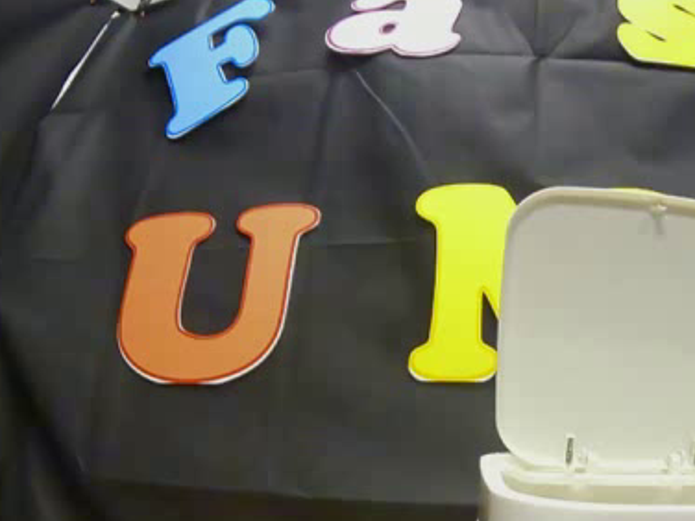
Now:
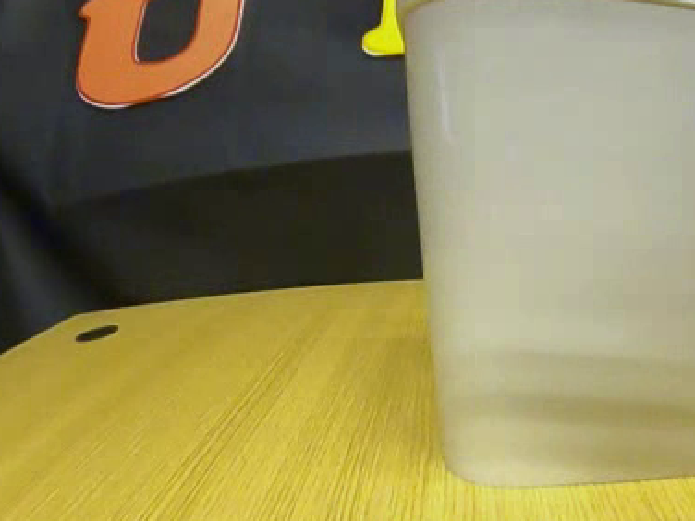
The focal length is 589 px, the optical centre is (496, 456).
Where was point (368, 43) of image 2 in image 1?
[415, 364]
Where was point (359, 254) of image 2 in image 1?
out of view
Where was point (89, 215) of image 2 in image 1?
[125, 495]
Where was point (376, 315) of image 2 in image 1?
out of view
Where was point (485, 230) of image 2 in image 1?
out of view
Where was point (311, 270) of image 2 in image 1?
out of view
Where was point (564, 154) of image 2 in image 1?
out of view
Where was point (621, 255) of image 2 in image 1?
out of view
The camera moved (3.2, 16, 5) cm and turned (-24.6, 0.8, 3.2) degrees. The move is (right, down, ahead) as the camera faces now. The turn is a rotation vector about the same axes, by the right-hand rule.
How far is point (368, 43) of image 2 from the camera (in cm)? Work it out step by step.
In image 1: (415, 364)
Lens distortion: too large to triangulate
Depth ≈ 50.7 cm
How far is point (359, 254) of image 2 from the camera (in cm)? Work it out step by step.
In image 1: out of view, so can't triangulate
Depth ≈ 63.2 cm
